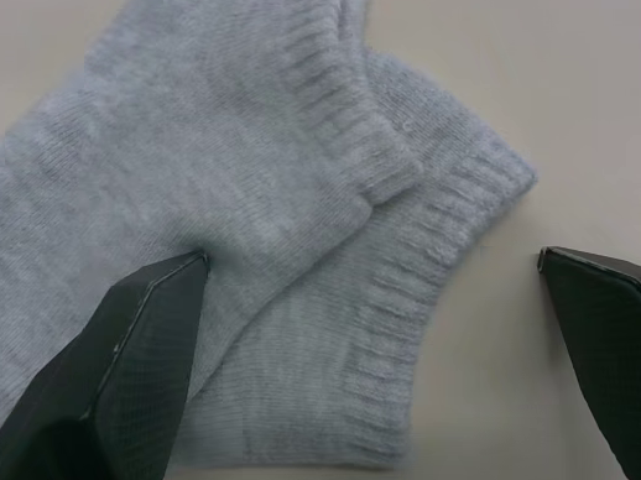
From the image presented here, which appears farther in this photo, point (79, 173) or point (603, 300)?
point (79, 173)

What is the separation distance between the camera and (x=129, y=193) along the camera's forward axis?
10.1cm

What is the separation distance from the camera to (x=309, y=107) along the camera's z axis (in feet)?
0.315

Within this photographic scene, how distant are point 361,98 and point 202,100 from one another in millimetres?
35

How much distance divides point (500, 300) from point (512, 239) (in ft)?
0.042

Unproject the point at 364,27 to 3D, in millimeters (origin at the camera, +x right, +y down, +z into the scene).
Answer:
(10, -48, 109)

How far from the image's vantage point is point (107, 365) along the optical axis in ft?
0.199

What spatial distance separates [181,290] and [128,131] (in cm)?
4.4

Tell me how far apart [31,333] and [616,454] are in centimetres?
10.8

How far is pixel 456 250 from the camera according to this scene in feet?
0.316

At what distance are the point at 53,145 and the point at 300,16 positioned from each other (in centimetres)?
6.1

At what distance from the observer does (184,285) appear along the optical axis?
0.081 meters

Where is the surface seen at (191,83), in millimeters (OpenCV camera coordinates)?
(-28, -34, 104)

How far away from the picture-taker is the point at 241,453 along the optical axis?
0.097m

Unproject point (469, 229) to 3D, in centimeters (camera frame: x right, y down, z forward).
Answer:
(2.9, -0.2, 9.5)

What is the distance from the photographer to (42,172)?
105 millimetres

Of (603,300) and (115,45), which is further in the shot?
(115,45)

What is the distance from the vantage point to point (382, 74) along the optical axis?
9.6 cm

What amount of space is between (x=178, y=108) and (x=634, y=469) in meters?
0.104

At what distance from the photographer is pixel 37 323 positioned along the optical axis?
98 millimetres
